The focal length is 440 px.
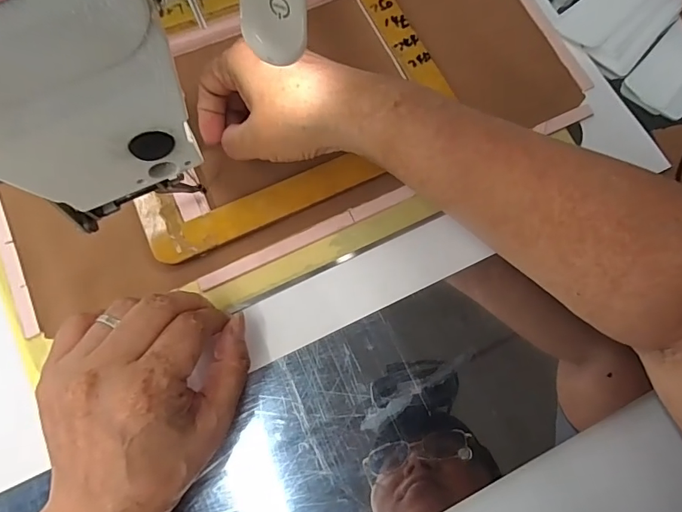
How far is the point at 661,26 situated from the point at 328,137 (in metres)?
0.291

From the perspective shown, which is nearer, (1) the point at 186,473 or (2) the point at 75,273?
(1) the point at 186,473

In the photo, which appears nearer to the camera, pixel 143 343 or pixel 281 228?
pixel 143 343

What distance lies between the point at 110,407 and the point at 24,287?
0.487ft

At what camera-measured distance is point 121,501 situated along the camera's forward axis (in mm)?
225

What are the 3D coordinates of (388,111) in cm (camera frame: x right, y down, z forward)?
(2.6, -7.4, 22.3)

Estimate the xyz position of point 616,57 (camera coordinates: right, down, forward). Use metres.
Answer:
(0.216, -0.155, 0.317)

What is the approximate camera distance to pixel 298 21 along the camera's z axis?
20.1cm

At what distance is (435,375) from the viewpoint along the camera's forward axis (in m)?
0.272

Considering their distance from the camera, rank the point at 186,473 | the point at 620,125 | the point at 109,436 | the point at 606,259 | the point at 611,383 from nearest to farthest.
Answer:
1. the point at 606,259
2. the point at 109,436
3. the point at 186,473
4. the point at 611,383
5. the point at 620,125

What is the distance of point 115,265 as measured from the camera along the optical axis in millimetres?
312

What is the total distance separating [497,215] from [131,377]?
19.2 centimetres

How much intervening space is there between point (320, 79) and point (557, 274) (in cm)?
16.3

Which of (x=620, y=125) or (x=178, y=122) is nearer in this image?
(x=178, y=122)

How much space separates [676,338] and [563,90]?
210mm

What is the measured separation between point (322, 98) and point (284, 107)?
0.072 ft

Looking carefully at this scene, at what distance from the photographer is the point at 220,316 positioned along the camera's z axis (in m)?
0.267

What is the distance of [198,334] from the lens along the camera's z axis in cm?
24.2

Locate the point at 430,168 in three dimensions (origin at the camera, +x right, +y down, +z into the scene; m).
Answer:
(0.048, -0.046, 0.224)

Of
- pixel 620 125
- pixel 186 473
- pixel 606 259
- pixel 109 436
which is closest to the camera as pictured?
pixel 606 259

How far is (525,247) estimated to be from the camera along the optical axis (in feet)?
0.724

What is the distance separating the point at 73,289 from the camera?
12.18 inches

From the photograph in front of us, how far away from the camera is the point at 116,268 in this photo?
0.312m
